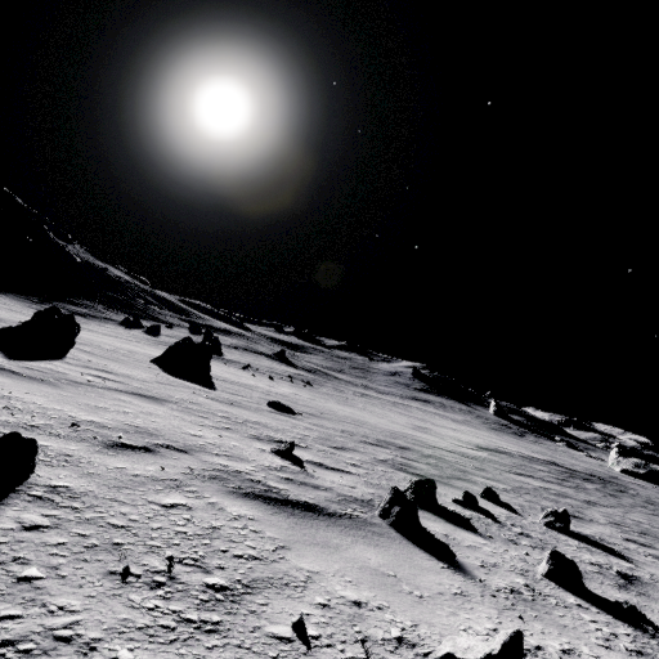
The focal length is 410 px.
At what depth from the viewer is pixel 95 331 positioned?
2601cm

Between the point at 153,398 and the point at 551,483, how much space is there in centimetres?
1360

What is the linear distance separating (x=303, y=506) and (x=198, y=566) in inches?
53.9

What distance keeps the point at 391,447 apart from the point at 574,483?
39.4ft

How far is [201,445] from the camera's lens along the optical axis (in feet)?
13.4

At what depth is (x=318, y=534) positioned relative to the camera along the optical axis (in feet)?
8.53

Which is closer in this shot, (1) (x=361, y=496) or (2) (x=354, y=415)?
(1) (x=361, y=496)

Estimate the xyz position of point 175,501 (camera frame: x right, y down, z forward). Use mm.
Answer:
(-881, 1002, 2481)

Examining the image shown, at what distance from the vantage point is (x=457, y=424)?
3488cm

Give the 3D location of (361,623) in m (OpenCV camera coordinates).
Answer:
(0.14, 1.21, 1.71)

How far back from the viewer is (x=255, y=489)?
10.4 ft

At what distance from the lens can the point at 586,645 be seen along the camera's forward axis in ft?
6.85

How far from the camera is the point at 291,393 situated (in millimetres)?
19091

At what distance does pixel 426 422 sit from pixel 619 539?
65.9ft

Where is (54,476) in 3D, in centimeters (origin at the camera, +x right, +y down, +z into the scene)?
(-146, 80, 234)

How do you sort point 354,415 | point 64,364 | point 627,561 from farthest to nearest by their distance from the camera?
point 354,415 → point 64,364 → point 627,561

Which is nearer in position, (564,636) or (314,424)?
(564,636)

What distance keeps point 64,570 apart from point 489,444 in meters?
25.7

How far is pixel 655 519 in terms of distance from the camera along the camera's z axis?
41.8 ft

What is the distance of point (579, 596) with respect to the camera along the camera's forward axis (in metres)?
2.89

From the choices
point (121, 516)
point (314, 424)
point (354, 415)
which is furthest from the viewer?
point (354, 415)

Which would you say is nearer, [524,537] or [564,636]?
[564,636]

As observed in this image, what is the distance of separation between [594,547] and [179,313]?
66.8 metres
